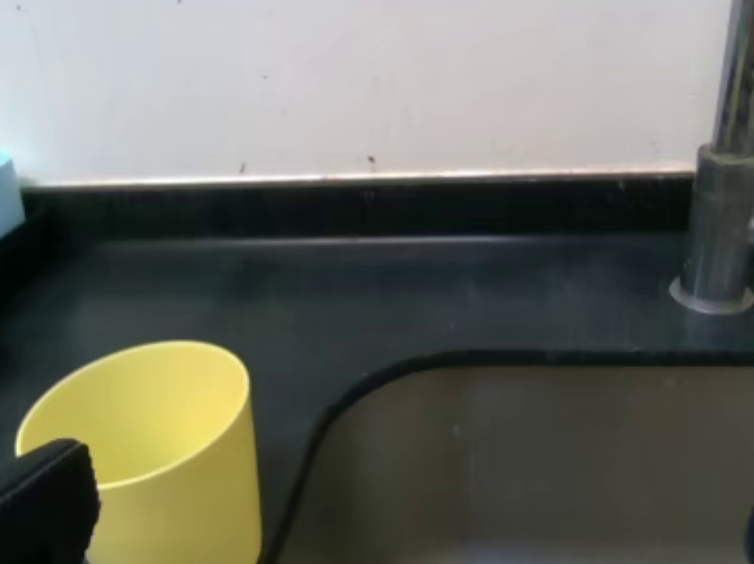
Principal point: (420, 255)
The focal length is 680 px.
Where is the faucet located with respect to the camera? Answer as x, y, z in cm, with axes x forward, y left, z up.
(37.5, -17.9, 2.2)
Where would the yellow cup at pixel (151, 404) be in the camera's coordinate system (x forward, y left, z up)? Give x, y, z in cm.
(27.1, 10.8, -6.0)
